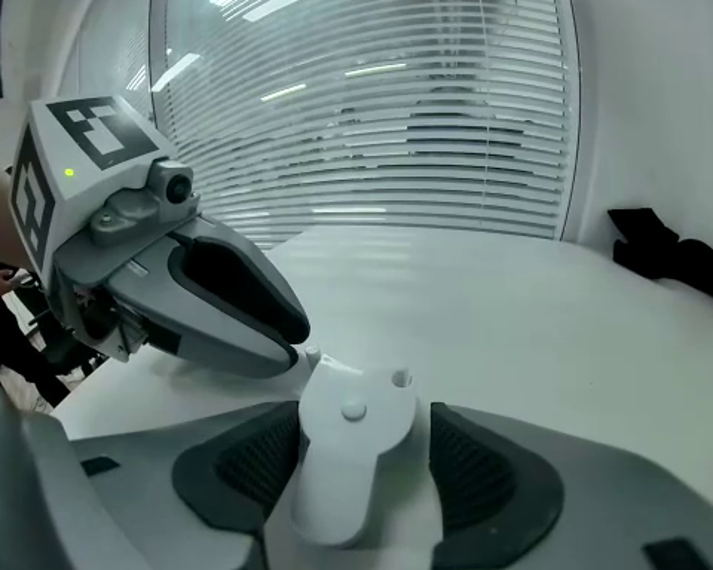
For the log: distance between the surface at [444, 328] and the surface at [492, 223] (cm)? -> 33.2 centimetres
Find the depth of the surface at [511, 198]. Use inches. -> 13.9 inches
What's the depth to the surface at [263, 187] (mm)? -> 525 millimetres
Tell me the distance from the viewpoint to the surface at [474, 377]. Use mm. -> 123 millimetres
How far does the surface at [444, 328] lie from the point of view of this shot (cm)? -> 16.5 centimetres
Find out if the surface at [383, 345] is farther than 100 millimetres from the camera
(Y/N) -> Y
